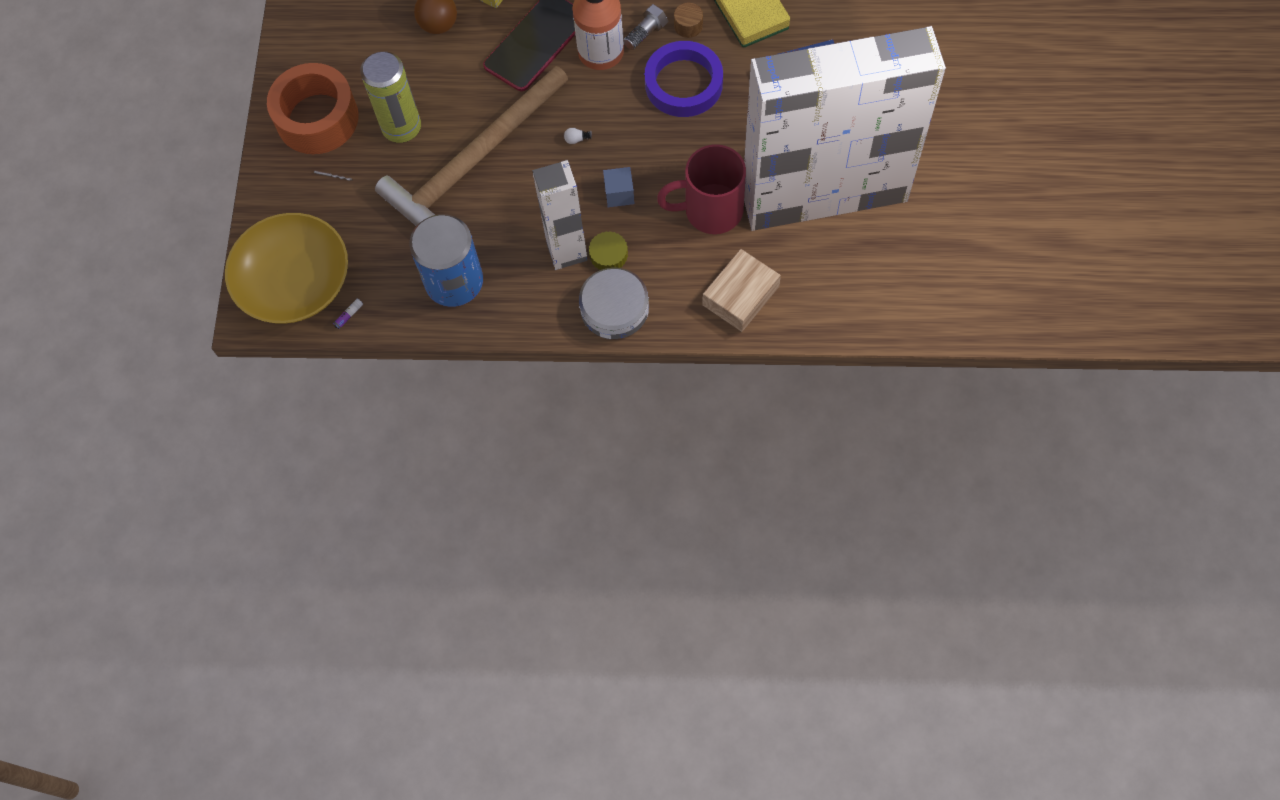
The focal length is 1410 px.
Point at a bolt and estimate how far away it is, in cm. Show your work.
Pixel: (646, 26)
Edge pixels: (626, 46), (662, 10)
Apparent size = sqrt((662 - 626)^2 + (46 - 10)^2) = 51 px
Actual size ≈ 6.9 cm
Depth = focal length * actual size / apparent size = 1410 * 6.9 / 51 = 190.8 cm
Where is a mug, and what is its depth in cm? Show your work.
Pixel: (713, 179)
Edge pixels: (690, 221), (733, 149)
Apparent size = sqrt((733 - 690)^2 + (221 - 149)^2) = 84 px
Actual size ≈ 10.3 cm
Depth = focal length * actual size / apparent size = 1410 * 10.3 / 84 = 172.9 cm
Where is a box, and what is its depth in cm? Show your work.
Pixel: (838, 126)
Edge pixels: (745, 146), (932, 112)
Apparent size = sqrt((932 - 745)^2 + (146 - 112)^2) = 190 px
Actual size ≈ 21.5 cm
Depth = focal length * actual size / apparent size = 1410 * 21.5 / 190 = 159.6 cm
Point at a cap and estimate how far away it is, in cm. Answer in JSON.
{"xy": [608, 250], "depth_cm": 176.1}
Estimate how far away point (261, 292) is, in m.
1.770
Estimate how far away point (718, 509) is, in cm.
240.0
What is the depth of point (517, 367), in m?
2.511
